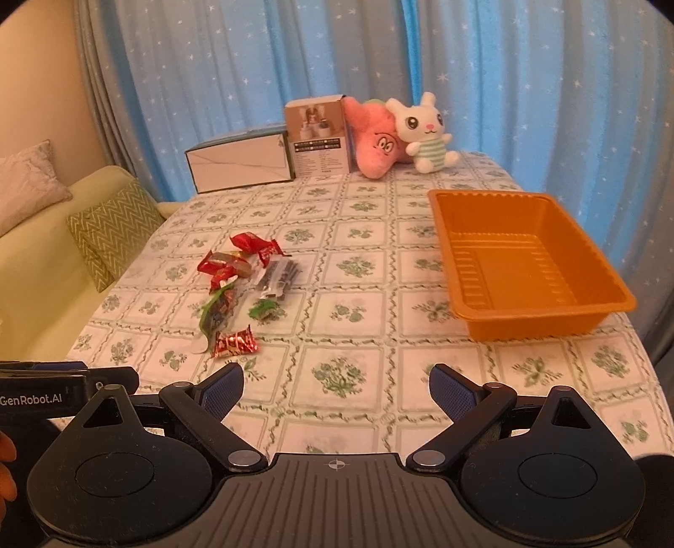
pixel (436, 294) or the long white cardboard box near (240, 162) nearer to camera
Pixel (436, 294)
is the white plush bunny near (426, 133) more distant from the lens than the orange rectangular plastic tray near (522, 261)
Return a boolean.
True
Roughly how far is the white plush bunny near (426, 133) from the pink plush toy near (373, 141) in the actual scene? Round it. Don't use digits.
Twelve centimetres
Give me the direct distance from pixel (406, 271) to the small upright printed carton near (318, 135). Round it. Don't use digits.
Forty-four centimetres
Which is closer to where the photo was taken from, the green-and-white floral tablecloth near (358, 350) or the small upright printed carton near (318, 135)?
The green-and-white floral tablecloth
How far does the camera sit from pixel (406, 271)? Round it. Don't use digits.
Forty-one centimetres
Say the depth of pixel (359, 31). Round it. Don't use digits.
Sixty-seven centimetres
